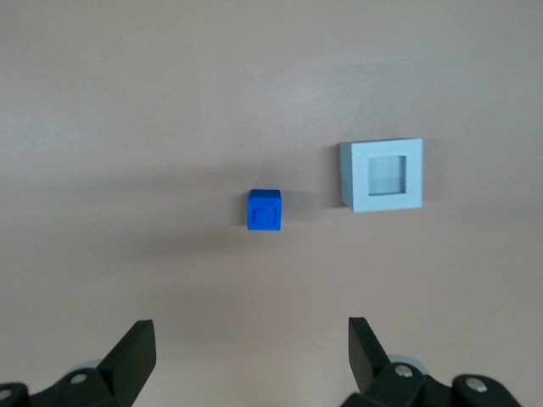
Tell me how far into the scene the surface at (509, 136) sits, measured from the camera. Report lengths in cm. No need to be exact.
49 cm.

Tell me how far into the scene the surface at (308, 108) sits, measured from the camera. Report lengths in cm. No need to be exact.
48 cm.

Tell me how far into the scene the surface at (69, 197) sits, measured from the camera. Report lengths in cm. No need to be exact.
51 cm.

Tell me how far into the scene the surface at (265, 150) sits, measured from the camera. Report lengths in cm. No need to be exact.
50 cm.

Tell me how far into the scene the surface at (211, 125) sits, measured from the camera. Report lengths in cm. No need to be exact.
49 cm.

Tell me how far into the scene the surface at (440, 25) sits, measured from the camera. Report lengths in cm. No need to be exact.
46 cm.

